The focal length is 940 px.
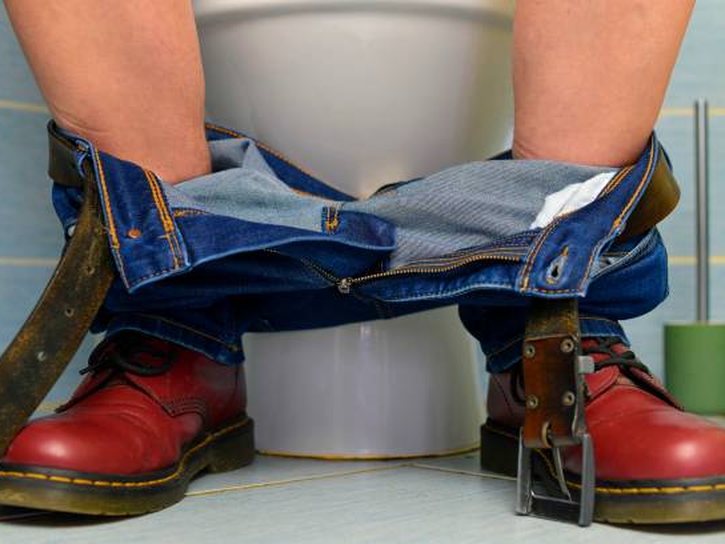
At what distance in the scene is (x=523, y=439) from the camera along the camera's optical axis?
0.63m

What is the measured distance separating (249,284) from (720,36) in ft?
3.42

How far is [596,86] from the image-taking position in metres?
0.71

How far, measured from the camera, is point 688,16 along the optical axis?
28.4 inches

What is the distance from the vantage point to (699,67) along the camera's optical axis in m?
1.48

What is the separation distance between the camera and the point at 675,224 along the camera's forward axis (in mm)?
1462

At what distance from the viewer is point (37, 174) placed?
1.29 metres

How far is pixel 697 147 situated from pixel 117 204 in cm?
98

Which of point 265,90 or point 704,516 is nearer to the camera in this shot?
point 704,516

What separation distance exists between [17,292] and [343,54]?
653 mm

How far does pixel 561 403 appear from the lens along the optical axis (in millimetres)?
608

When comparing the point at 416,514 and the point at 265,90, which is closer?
the point at 416,514

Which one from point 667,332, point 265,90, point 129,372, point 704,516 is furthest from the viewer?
point 667,332

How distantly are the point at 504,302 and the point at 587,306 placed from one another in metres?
0.07

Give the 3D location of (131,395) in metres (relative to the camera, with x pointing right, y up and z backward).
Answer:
(-0.17, -0.09, -0.70)

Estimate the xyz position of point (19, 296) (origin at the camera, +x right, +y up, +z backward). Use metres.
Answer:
(-0.47, -0.03, -1.28)

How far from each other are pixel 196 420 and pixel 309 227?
0.60 ft

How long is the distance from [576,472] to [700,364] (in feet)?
2.70

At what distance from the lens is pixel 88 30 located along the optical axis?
707 millimetres

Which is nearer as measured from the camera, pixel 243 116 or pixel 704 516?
pixel 704 516

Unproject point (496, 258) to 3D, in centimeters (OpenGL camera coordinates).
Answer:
(9, 1, -65)

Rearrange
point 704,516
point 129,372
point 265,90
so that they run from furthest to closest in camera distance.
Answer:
point 265,90, point 129,372, point 704,516

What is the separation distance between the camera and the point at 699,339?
4.51 feet
